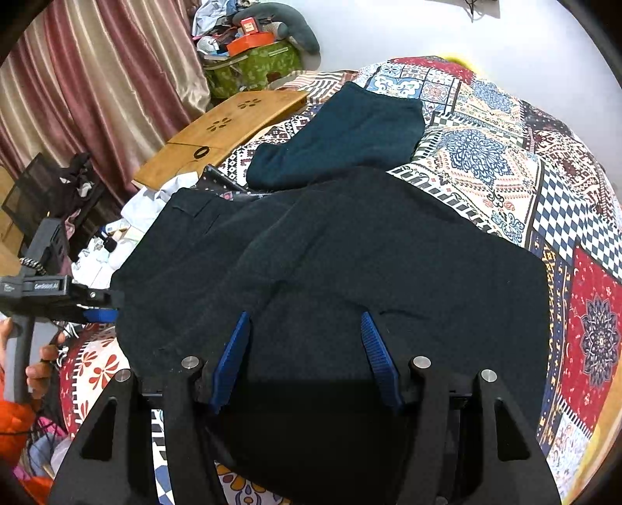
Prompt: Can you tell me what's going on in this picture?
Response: A black gripper reaches toward dark folded clothes lying on a colourful patchwork-patterned cover, with a wooden board, striped curtains and assorted items behind.

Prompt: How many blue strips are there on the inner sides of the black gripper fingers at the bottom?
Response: Two blue strips.

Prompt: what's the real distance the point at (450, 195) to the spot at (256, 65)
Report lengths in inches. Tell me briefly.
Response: Around 54.9 in, point to point.

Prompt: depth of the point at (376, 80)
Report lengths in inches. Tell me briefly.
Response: The camera is 17.7 in from the point at (376, 80).

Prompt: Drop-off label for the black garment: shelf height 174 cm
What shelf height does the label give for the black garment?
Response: The label gives a shelf height of 174 cm.

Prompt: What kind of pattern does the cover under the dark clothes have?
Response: It has a colourful patchwork of checks, floral medallions and other ornate designs.

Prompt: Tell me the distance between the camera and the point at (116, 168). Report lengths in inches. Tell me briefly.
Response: 41.3 in or so.

